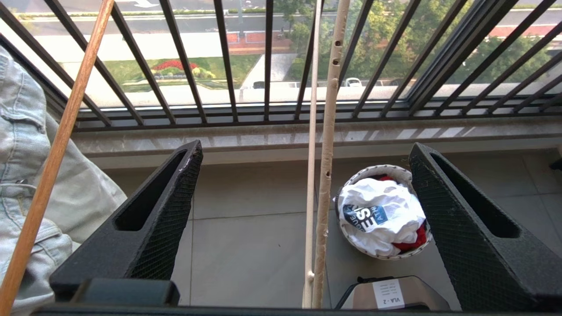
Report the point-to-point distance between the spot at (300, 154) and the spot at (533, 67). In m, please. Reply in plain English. The estimated distance from the spot at (533, 67) to the spot at (300, 154) is 0.96 meters.
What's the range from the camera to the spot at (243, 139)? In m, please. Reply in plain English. The range from the camera to the spot at (243, 139) is 1.20 meters.
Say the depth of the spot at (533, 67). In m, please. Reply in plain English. Along the camera's viewing axis, the spot at (533, 67) is 1.06 meters out.
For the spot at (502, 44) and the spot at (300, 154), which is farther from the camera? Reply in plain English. Comparing the spot at (300, 154) and the spot at (502, 44), the more distant object is the spot at (300, 154).
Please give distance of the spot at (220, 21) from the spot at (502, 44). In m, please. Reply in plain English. A string stretched from the spot at (220, 21) to the spot at (502, 44) would measure 0.88 meters.
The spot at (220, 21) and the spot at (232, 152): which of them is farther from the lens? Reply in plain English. Checking the spot at (220, 21) against the spot at (232, 152), the farther from the camera turns out to be the spot at (232, 152).
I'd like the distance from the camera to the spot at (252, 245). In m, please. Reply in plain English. The depth of the spot at (252, 245) is 1.31 meters.
